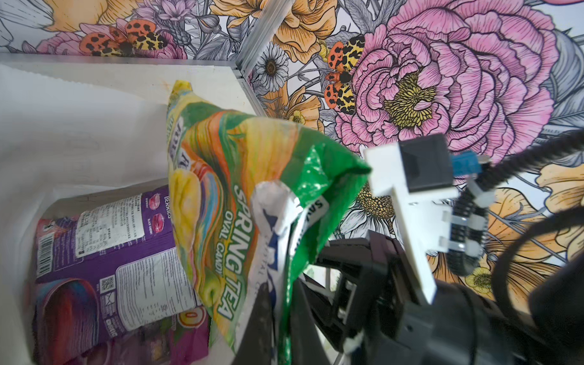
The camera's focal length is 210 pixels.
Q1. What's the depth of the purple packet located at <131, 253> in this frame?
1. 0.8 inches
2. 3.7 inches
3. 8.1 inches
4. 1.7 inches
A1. 3.

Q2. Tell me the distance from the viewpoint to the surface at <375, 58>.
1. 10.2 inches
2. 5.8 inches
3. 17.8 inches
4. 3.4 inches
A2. 3.

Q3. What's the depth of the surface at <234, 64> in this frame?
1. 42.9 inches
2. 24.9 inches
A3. 2.

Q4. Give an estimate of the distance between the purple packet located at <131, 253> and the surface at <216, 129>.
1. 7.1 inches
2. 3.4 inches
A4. 1.

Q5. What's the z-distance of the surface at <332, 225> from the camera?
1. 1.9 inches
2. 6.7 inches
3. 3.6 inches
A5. 3.

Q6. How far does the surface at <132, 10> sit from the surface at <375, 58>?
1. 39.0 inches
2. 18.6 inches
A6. 2.

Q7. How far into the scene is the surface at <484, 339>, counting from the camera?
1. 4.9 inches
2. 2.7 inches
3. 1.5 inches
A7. 1.

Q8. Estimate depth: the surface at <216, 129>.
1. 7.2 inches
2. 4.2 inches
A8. 2.

